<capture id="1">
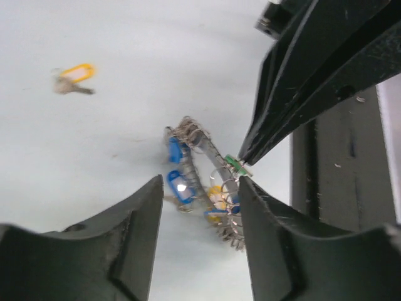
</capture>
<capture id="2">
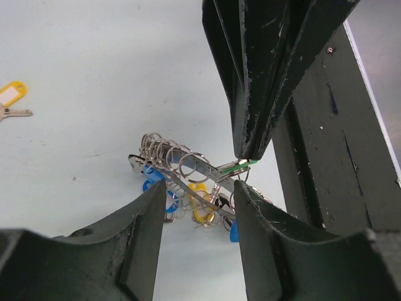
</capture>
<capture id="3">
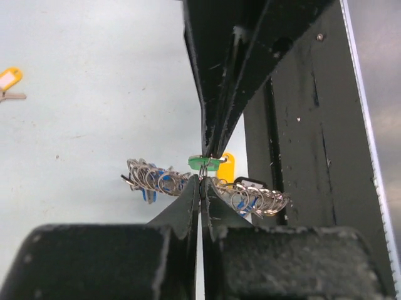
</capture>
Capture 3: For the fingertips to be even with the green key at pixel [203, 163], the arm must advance one centimetre.
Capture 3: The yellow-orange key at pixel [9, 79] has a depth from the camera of thirty-four centimetres.
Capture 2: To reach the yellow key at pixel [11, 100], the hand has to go left.
